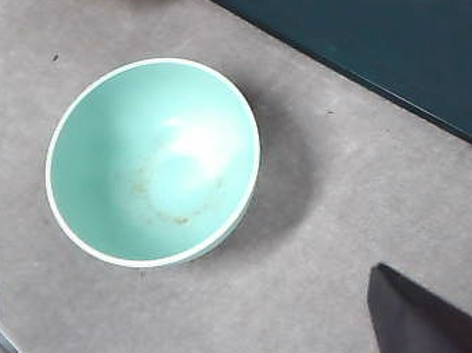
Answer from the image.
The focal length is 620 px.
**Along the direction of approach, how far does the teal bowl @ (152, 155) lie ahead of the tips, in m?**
0.258 metres

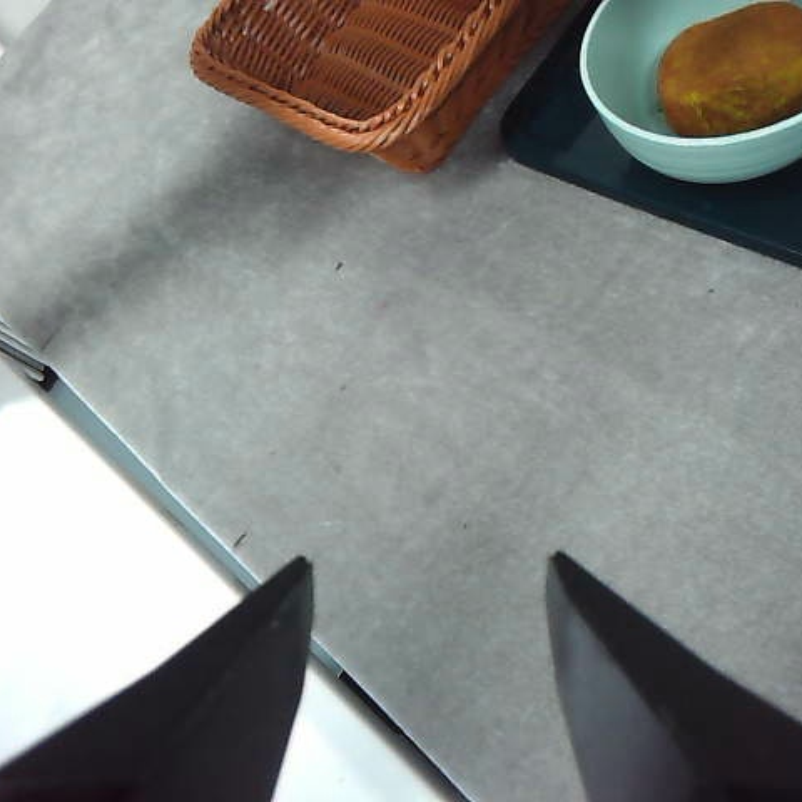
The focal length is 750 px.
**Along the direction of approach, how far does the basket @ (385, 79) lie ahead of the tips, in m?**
0.393 metres

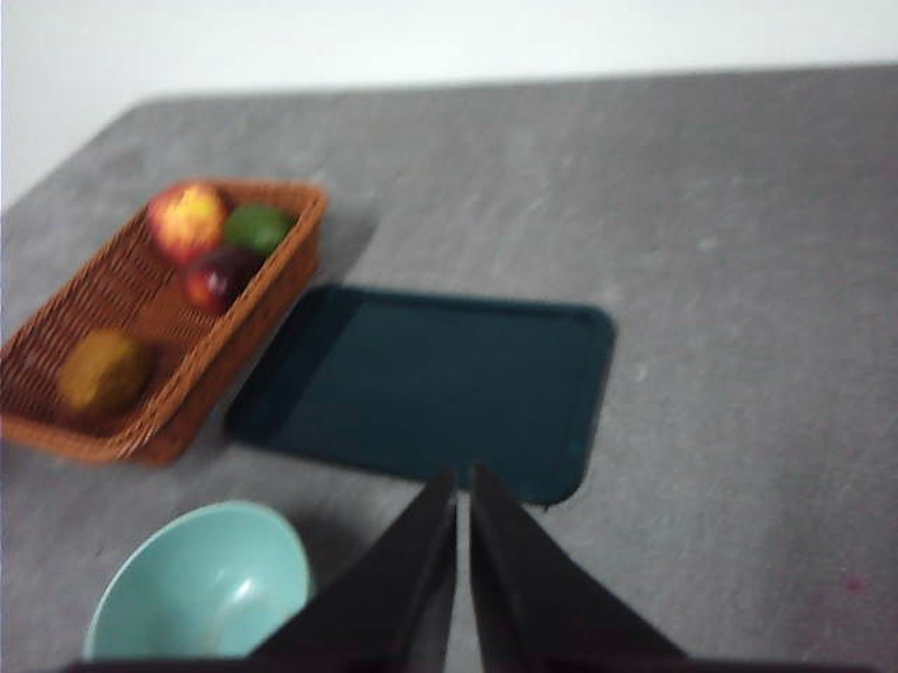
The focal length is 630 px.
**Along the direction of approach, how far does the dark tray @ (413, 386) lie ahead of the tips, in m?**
0.313 metres

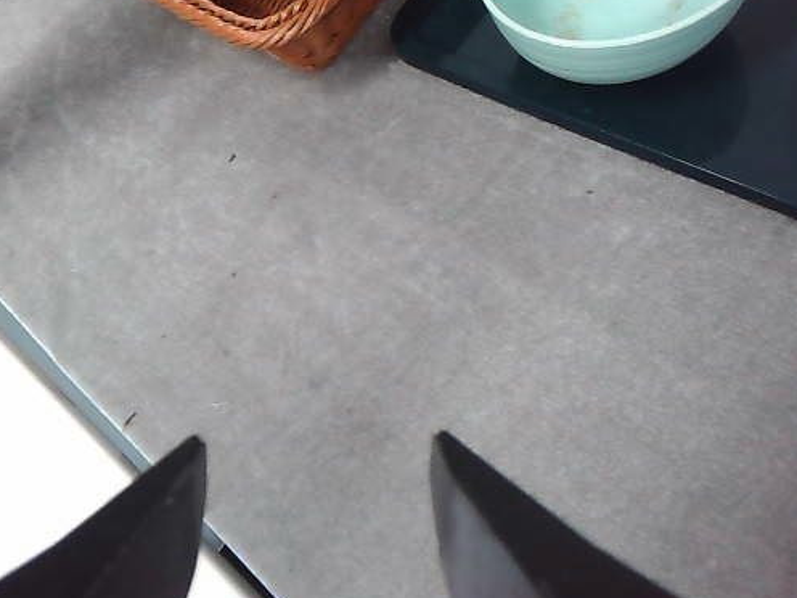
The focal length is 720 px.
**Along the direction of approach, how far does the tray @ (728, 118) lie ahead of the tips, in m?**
0.220 metres

